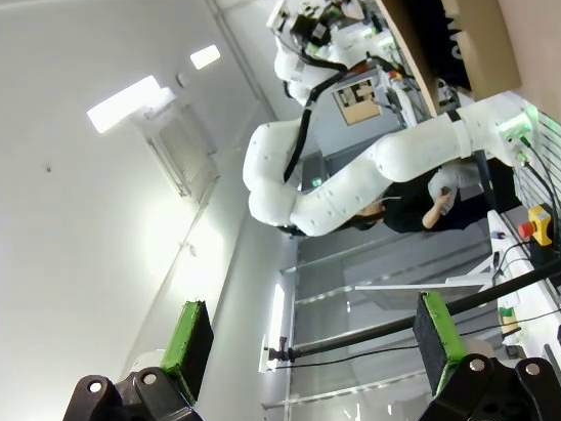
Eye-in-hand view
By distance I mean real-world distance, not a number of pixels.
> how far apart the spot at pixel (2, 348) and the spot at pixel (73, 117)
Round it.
The straight-line distance between the spot at pixel (2, 348) and the spot at pixel (73, 117) is 1.4 m.
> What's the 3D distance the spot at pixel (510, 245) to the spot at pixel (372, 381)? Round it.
Between the spot at pixel (510, 245) and the spot at pixel (372, 381), the distance is 2.4 m.
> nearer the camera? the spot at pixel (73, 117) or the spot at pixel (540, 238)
Of the spot at pixel (73, 117) and the spot at pixel (540, 238), the camera is closer to the spot at pixel (540, 238).
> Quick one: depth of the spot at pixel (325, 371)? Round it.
Looking through the camera, the spot at pixel (325, 371) is about 3.1 m away.
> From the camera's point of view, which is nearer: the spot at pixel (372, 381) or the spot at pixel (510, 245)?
Between the spot at pixel (510, 245) and the spot at pixel (372, 381), the nearer to the camera turns out to be the spot at pixel (510, 245).
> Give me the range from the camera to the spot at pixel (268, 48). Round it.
From where the picture was taken, the spot at pixel (268, 48) is about 5.4 m away.
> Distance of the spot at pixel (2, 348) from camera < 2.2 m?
yes
